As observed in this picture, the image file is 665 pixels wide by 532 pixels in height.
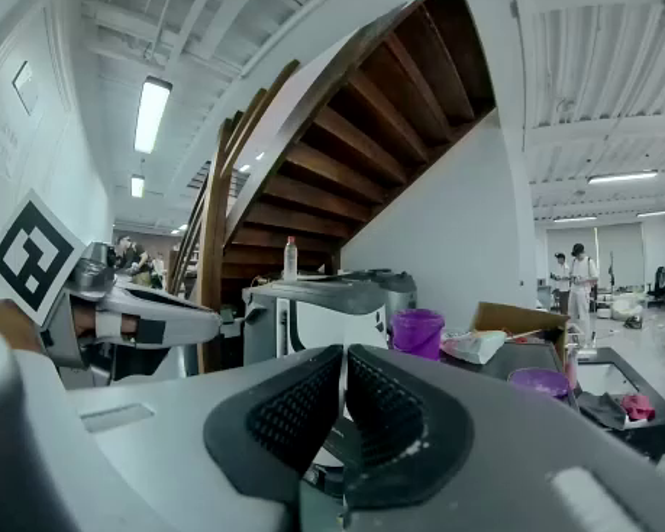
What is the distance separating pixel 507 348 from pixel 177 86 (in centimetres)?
269.8

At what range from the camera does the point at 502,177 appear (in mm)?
1371

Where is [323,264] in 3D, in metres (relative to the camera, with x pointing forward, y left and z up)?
(2.550, 0.102, 0.016)

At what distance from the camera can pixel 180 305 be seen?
0.199m

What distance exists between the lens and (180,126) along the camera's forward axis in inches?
71.53

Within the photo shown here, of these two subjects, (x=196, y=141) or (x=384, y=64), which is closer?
(x=384, y=64)

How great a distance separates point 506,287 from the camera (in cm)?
141.6

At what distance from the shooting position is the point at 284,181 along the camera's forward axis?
4.645 feet

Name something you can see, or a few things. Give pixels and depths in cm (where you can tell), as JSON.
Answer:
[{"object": "purple bucket", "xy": [419, 331], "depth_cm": 58.5}, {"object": "purple lid", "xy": [541, 381]}]

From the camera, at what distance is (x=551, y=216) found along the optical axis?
296.7 cm

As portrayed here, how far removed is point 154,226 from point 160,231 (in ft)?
0.600

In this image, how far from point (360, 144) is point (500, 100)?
112.0 centimetres

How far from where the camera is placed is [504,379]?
0.476 meters

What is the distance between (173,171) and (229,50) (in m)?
2.520

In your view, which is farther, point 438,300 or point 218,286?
point 438,300

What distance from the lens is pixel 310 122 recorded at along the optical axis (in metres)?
0.990

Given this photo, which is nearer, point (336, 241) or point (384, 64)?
point (384, 64)

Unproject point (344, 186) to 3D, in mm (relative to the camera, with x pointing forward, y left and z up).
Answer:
(1569, -82, 596)
